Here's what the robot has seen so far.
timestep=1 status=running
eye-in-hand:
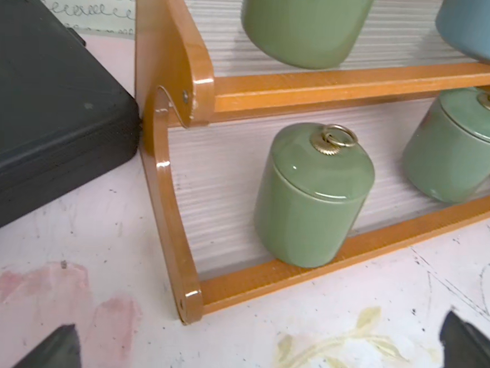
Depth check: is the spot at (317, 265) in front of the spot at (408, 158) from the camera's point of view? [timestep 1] yes
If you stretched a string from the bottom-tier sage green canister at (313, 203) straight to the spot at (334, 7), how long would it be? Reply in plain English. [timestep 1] 4.4 inches
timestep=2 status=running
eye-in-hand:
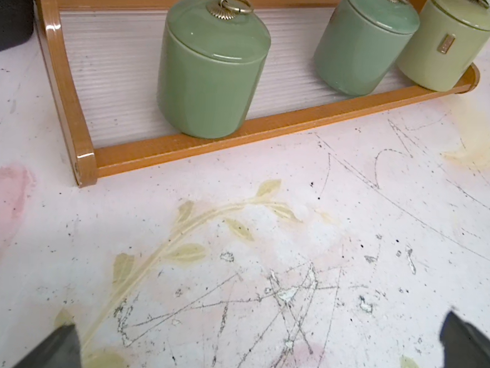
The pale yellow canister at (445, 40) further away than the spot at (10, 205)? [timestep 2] yes
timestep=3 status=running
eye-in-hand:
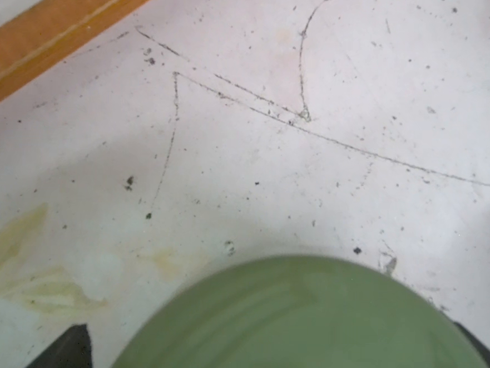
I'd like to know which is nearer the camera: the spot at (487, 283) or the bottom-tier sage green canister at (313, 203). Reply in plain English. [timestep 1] The bottom-tier sage green canister at (313, 203), I think.
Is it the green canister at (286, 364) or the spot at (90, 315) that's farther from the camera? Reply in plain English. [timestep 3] the spot at (90, 315)
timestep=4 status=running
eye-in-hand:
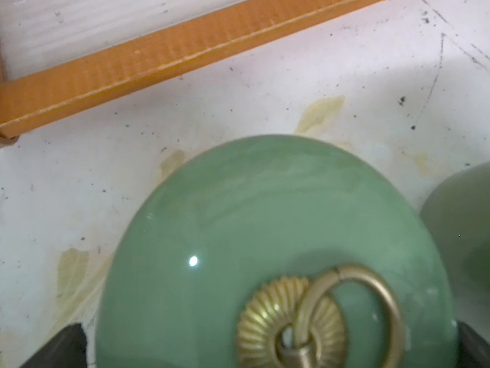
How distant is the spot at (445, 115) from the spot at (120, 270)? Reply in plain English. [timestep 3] Best guess: 5.5 inches.
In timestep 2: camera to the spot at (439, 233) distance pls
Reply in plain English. It's about 13.9 inches away.
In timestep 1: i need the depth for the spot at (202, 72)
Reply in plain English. The depth is 6.6 inches.
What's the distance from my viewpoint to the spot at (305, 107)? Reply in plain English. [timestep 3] Its depth is about 5.8 inches.
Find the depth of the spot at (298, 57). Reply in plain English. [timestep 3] 5.9 inches or so.
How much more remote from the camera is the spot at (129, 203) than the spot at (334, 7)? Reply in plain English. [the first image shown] It's 5.5 inches deeper.
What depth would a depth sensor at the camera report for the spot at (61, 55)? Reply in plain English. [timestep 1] 12.4 inches or so.
